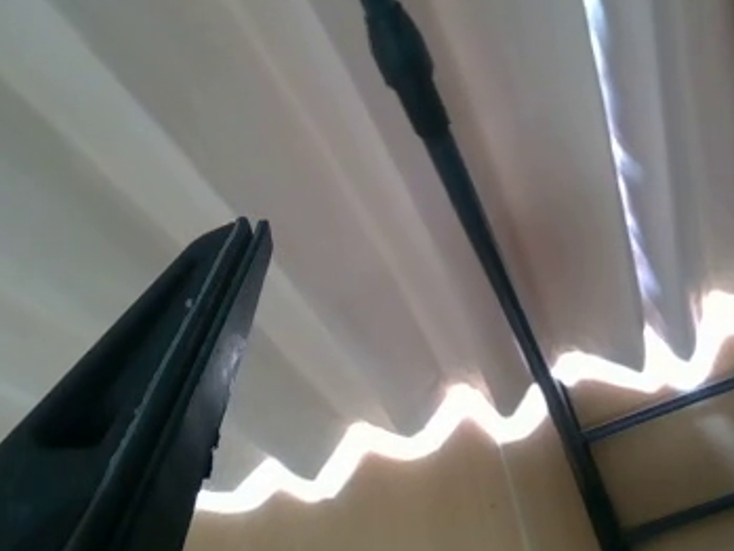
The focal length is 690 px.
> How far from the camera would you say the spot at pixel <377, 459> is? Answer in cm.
121.6
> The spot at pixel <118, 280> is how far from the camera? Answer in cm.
81.8
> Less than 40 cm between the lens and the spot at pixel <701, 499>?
No
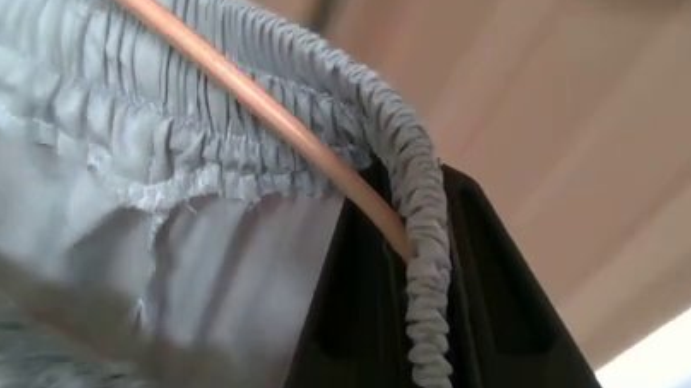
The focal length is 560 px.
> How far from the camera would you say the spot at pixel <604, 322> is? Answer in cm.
92.8
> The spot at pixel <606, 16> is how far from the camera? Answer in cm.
67.4
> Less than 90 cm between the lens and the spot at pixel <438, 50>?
Yes
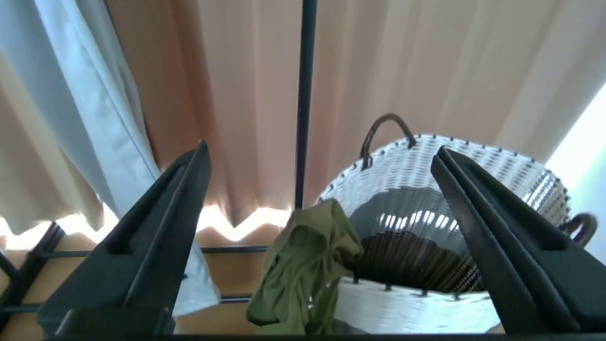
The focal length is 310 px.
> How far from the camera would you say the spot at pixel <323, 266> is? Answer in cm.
42.0
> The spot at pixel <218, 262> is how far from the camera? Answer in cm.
86.2
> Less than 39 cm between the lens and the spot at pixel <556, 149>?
No
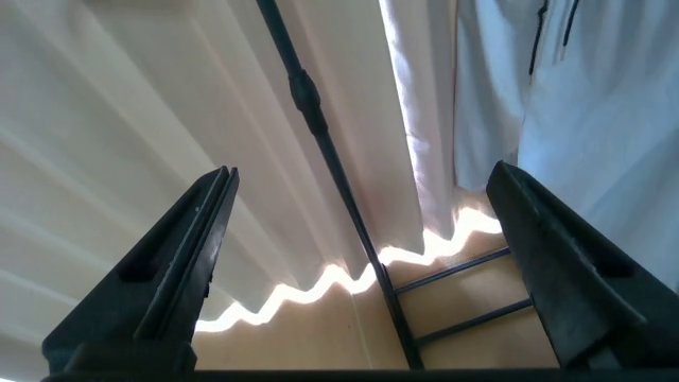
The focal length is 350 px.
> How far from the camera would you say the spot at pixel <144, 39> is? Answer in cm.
50.7
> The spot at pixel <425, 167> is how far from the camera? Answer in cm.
84.7
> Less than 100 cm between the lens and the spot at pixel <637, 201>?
Yes
